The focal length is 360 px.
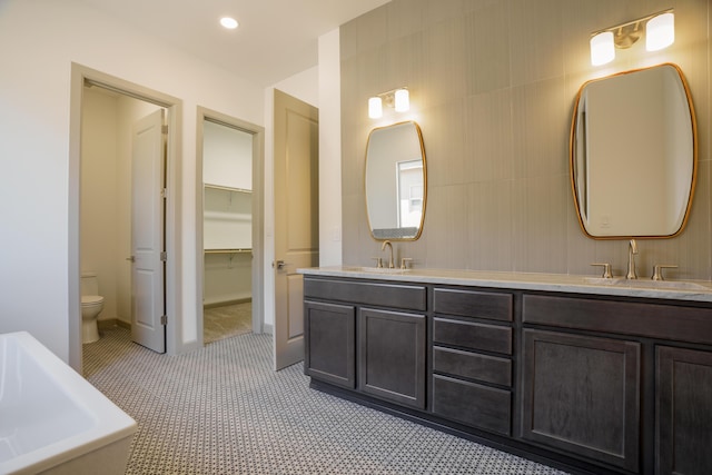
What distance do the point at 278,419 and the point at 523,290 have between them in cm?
158

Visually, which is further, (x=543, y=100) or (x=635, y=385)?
(x=543, y=100)

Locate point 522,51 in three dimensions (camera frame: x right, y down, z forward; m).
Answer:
(1.03, -1.15, 2.21)

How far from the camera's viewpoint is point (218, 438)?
1.94 metres

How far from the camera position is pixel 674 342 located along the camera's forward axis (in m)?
1.40

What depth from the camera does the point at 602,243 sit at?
1.97 metres

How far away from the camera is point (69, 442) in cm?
81

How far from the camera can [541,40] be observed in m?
2.15

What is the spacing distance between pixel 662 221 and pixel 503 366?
1100 mm

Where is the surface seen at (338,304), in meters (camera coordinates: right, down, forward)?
(-0.12, 0.45, 2.39)

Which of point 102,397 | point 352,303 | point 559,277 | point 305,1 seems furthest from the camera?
point 305,1

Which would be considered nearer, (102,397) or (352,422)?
(102,397)

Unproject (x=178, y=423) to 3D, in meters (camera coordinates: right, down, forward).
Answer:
(-1.05, 1.09, 2.10)

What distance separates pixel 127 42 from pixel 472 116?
2.91m

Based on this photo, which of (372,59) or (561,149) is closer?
(561,149)

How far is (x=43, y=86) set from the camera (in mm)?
2537

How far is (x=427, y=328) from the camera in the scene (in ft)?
6.63

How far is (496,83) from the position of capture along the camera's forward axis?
2301 millimetres

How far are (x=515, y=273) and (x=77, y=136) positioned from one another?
328cm

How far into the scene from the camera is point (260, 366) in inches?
121

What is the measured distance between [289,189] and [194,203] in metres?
1.05

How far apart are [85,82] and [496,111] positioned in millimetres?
3149

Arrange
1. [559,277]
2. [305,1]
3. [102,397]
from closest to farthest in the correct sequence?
1. [102,397]
2. [559,277]
3. [305,1]
